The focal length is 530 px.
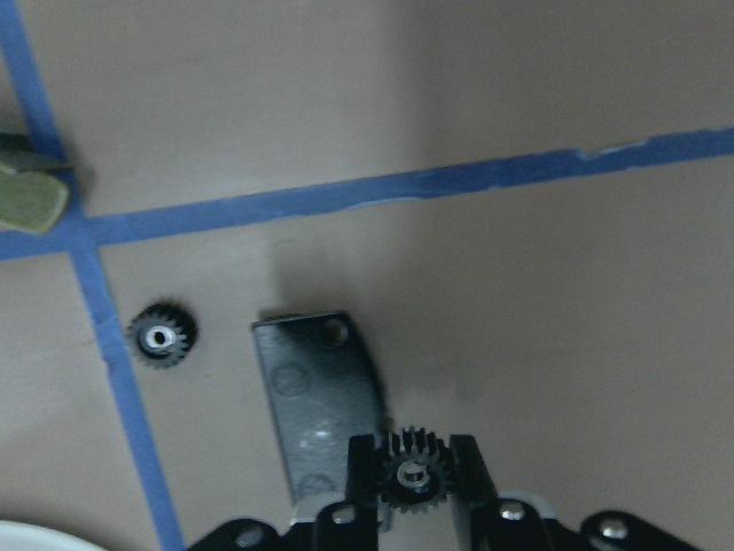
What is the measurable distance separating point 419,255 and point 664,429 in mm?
118

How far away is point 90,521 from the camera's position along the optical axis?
0.208 m

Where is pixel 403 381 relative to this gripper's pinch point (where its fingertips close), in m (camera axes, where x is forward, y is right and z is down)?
(0.035, 0.000, -0.019)

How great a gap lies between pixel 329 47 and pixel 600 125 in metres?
0.092

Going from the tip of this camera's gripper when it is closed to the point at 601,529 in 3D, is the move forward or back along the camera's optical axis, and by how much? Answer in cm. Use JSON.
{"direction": "back", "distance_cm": 5.6}

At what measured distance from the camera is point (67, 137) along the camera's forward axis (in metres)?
0.173

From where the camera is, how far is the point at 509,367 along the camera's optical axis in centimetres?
19.5

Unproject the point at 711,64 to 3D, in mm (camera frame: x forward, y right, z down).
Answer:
(172, 111, -68)

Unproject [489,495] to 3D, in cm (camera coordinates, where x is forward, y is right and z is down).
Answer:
(12.2, 2.7, 5.1)

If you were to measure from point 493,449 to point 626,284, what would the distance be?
79mm

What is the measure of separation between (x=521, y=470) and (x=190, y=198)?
0.159m

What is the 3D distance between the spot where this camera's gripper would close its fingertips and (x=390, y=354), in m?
0.044

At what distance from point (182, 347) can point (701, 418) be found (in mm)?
196

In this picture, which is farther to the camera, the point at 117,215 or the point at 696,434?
the point at 696,434

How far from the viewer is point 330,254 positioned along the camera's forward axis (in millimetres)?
185

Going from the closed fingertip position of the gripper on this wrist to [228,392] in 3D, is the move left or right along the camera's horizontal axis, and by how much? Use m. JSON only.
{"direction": "left", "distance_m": 0.065}

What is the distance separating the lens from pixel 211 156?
17.6 centimetres

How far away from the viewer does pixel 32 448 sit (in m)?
0.201

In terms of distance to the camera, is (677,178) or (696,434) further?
(696,434)

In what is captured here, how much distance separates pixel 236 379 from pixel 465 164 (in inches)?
4.42

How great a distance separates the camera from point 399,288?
0.188 metres

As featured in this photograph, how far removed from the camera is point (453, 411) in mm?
199

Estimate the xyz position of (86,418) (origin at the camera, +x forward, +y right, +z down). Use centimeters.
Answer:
(19.9, -10.7, 5.4)

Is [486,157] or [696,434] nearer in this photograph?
[486,157]

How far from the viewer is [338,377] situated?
188 mm
